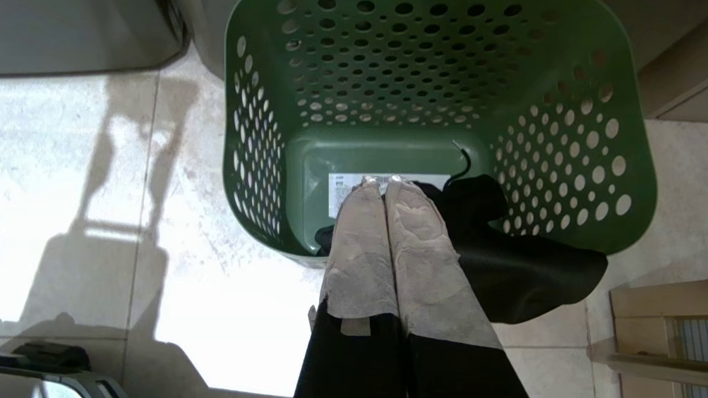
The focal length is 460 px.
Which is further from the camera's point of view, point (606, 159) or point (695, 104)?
point (695, 104)

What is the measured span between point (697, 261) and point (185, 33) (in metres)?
0.885

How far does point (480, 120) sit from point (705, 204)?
0.416 meters

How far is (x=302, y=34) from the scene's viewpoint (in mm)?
503

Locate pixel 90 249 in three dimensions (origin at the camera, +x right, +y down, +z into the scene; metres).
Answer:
(-0.374, 0.072, 0.644)

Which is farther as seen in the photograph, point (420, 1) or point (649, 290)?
point (649, 290)

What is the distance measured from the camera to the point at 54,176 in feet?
2.188

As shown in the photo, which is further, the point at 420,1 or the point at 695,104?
the point at 695,104

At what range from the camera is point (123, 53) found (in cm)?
65.9

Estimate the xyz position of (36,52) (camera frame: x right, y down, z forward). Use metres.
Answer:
(-0.442, -0.204, 0.635)

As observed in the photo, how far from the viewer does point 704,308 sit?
1.734 ft

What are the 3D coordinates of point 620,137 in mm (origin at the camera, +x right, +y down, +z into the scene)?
(260, -60, 455)

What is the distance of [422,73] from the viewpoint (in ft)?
1.915

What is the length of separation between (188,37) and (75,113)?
0.208 m

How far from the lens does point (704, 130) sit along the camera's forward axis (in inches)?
31.11

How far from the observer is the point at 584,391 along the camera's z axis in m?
0.661

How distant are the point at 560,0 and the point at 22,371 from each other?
606 mm

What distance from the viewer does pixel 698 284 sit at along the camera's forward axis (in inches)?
21.13

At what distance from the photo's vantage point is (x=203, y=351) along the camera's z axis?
2.036 ft

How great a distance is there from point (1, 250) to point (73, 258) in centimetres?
10.0

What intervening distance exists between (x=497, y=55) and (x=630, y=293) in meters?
0.388
